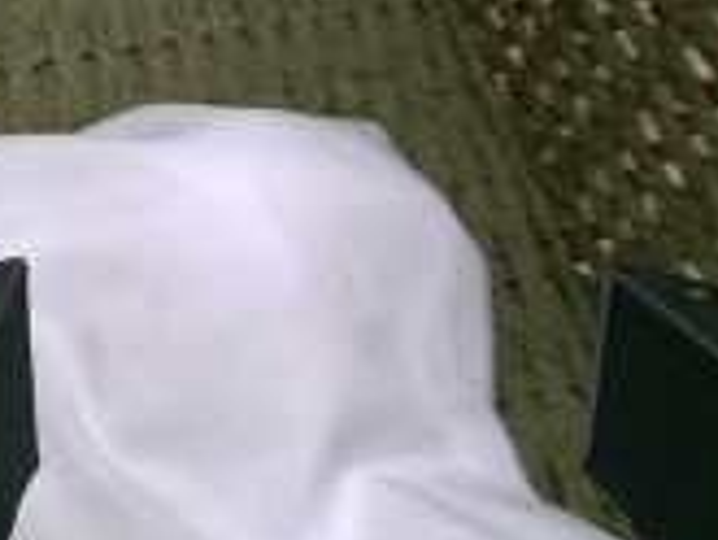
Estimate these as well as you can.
I'm wondering how far the surface at [345, 228] is from the surface at [267, 398]. A rough figure will do. Tell me briefly.
Around 4 cm.
What's the z-distance of the surface at [267, 398] from the camera? A rough figure will do. Answer in a sentence.
I'd say 16 cm.
Can you tell how far the surface at [71, 372] is from the camera? A rough figure will do. Tell me briefly.
Roughly 15 cm.
Give the depth of the surface at [546, 50] relative to the camera. A rough figure will do. Tell me briefly.
Looks like 21 cm.
